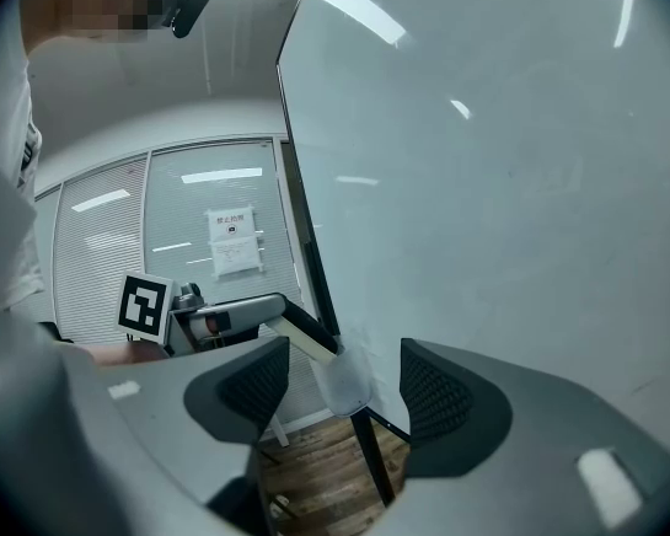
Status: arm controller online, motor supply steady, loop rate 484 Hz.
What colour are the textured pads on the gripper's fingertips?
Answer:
Black or dark grey
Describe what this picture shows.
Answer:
A gripper with its two fingers apart is in front of a large whiteboard, with another gripper-like device bearing a square black-and-white marker nearby, part of a person at the left, and glass panels with blinds and a posted notice behind.
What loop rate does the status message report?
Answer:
484 Hz
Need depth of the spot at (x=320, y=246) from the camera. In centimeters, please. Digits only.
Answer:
30.8
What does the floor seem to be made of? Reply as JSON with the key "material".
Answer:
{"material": "wood"}
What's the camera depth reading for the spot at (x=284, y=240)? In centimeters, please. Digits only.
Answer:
134.6
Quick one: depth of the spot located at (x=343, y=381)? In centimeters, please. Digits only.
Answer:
22.8
